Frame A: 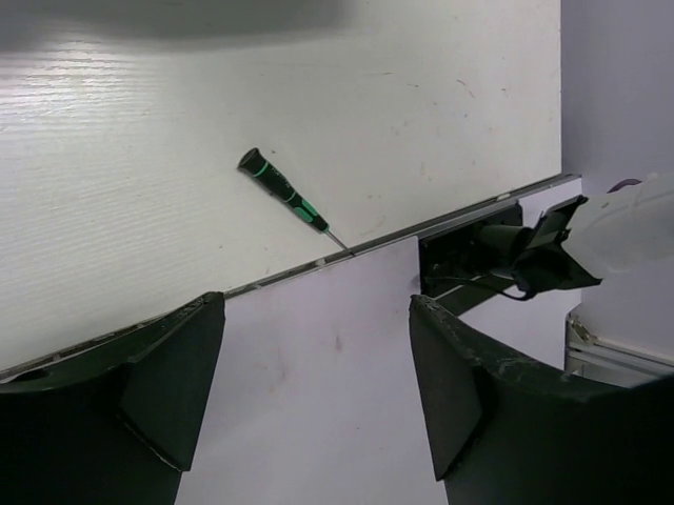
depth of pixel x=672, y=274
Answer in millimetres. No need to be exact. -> 611
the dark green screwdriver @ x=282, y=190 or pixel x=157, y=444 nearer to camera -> pixel x=157, y=444
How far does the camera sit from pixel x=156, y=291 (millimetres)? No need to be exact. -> 300
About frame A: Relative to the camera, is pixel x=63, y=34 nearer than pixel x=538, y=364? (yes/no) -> no
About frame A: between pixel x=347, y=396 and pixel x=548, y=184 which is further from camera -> pixel x=548, y=184
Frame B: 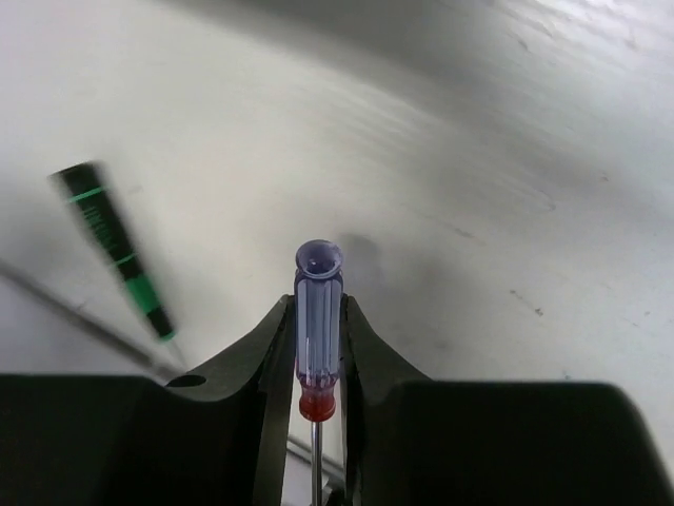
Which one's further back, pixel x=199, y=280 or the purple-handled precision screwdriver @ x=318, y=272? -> pixel x=199, y=280
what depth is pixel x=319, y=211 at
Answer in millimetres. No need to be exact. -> 169
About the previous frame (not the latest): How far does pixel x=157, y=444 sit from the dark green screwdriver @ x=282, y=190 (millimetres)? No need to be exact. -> 259
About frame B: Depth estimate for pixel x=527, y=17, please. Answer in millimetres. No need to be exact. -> 120
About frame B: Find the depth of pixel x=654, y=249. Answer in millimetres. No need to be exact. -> 135
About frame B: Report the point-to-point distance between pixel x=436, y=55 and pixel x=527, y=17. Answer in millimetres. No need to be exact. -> 27
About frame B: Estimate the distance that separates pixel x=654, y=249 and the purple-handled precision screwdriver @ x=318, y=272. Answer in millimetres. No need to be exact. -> 112
